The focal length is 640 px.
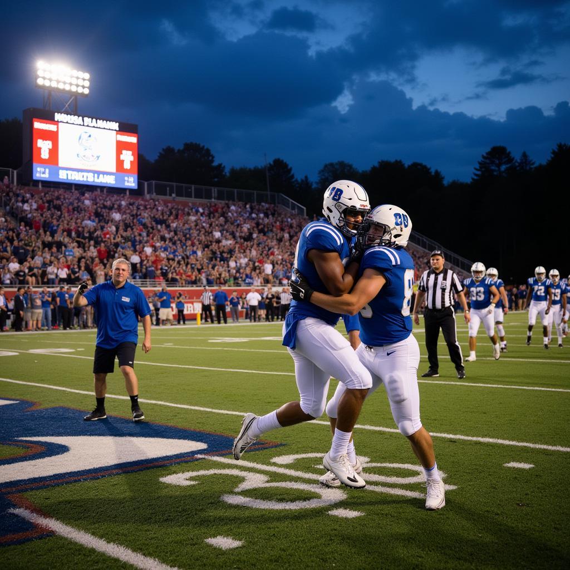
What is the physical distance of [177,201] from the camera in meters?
41.6

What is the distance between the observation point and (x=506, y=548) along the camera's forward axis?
3.21 metres

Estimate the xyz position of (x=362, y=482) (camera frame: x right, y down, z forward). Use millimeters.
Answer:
(508, 1290, 4156)

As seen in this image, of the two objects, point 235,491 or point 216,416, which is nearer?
point 235,491

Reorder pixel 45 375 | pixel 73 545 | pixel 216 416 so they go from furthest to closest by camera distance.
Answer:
pixel 45 375
pixel 216 416
pixel 73 545

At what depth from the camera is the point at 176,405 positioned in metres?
7.61

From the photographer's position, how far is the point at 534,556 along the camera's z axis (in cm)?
310

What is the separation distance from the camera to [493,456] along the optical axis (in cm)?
497

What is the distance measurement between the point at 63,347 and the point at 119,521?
13.7 meters

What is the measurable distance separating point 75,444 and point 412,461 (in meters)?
2.95

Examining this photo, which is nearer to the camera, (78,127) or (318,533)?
(318,533)

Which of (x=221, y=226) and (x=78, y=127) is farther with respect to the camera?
(x=221, y=226)

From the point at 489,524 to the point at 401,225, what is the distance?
73.5 inches

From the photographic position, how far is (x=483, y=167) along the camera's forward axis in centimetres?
7188

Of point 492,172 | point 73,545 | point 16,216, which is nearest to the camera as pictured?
point 73,545

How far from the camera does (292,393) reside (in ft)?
27.0

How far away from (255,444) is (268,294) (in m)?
24.8

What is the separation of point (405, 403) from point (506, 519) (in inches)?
34.2

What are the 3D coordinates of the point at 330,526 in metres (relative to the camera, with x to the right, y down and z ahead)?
(0.26, 1.35, 3.56)

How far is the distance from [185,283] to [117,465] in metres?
26.5

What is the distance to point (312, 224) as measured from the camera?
417cm

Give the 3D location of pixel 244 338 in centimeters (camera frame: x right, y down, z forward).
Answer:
(-120, 158, 1889)

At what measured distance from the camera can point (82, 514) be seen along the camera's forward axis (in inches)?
149
